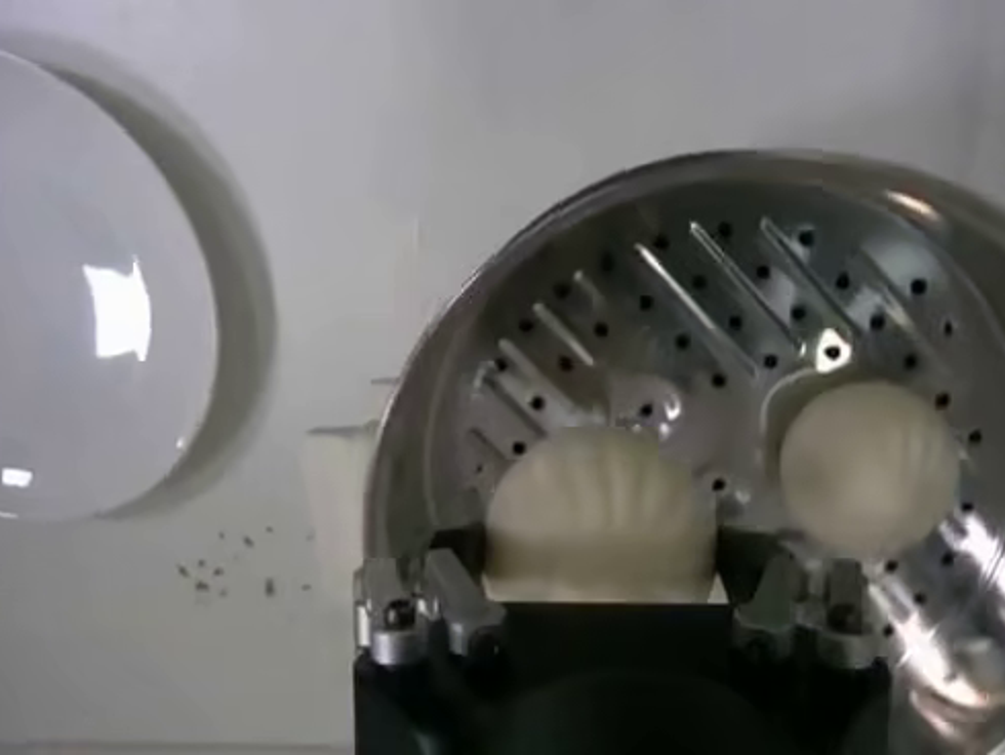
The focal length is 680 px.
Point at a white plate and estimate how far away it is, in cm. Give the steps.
Position in the image: (56, 407)
Endpoints: (60, 81), (60, 518)
Size in pixels = 518 − 81 = 437 px
Real size ≈ 30.3 cm
Distance = focal length × real size / size in pixels = 680 × 30.3 / 437 = 47.1 cm
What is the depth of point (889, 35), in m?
0.40
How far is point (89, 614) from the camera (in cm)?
54.3
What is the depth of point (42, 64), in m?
0.42
